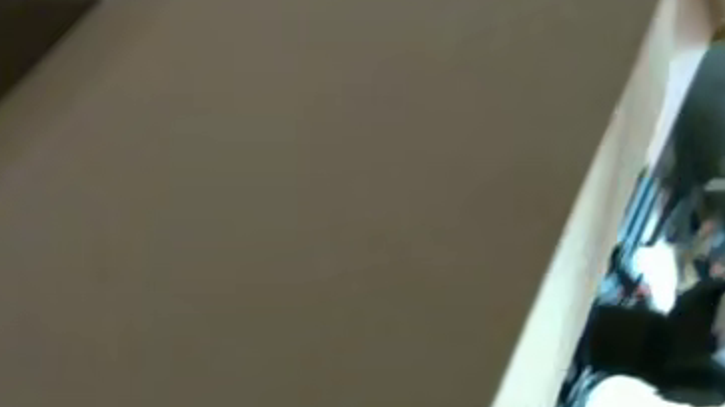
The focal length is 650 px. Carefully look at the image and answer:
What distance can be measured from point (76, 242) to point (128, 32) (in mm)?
77

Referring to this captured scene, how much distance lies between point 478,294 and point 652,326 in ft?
1.393

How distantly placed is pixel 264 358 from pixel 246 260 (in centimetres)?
2.4

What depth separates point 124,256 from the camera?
154mm

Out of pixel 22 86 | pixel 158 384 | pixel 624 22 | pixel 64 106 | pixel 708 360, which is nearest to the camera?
pixel 158 384

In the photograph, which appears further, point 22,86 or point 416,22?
point 22,86

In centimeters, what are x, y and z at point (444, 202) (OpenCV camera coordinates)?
(1.8, 0.0, 14.1)

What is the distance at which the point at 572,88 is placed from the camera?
6.00 inches

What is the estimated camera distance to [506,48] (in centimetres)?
16.5

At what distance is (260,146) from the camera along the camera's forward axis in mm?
164

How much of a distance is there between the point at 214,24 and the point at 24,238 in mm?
79

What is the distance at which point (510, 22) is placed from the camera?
17.0 centimetres

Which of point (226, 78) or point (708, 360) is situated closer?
point (226, 78)

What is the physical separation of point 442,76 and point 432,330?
0.069 metres

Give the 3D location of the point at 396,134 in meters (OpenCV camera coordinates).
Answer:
(0.008, -0.016, 0.156)

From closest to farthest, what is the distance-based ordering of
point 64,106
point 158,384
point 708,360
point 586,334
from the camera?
point 158,384 < point 64,106 < point 708,360 < point 586,334

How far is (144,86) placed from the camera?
189 millimetres

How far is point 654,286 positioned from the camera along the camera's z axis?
0.610 metres

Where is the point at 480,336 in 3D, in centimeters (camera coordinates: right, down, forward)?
(2.3, 2.5, 12.1)

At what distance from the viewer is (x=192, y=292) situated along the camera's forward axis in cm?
14.4

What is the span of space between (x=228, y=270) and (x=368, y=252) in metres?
0.031

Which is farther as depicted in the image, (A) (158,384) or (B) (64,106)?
(B) (64,106)

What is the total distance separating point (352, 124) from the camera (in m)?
0.161
